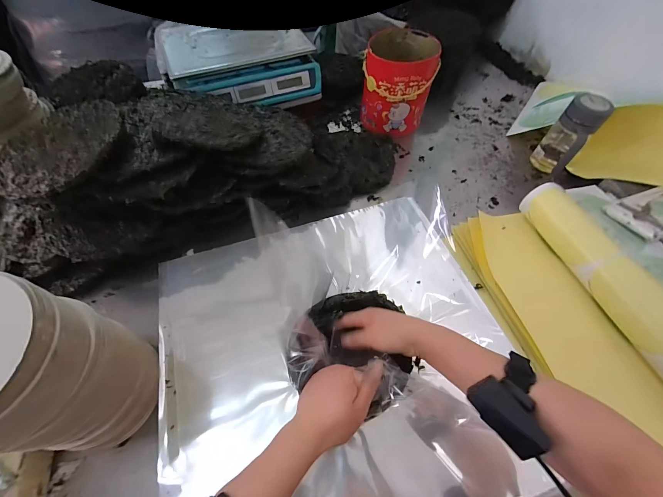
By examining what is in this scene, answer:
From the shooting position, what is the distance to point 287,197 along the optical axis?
61.7 cm

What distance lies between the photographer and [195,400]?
432mm

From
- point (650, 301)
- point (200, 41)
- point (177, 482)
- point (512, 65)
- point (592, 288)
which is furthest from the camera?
point (512, 65)

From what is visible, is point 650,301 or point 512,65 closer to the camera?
point 650,301

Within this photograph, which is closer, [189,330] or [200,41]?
[189,330]

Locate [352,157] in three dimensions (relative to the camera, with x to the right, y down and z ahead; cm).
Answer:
(5.0, -21.6, 69.7)

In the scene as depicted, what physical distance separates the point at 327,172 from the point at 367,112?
0.277m

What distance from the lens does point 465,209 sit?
2.145ft

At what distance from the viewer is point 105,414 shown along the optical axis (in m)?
0.359

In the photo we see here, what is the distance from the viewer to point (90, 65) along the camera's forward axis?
2.494 ft

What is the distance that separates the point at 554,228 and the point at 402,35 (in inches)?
22.68

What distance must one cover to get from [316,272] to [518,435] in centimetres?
39.0

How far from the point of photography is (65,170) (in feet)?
1.352

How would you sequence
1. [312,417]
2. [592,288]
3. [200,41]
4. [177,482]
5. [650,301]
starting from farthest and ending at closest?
[200,41], [592,288], [650,301], [177,482], [312,417]

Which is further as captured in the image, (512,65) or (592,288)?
(512,65)

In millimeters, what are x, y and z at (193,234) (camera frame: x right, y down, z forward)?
(-283, -28, 599)

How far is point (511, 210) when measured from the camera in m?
0.663

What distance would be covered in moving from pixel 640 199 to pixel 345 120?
27.07 inches

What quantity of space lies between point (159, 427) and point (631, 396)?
0.765m

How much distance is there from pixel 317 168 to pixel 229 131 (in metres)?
0.176

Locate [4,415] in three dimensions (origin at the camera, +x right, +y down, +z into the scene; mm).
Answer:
(-267, 136, 239)

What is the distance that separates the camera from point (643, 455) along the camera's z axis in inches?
9.48

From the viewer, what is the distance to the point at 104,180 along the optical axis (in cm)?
43.0
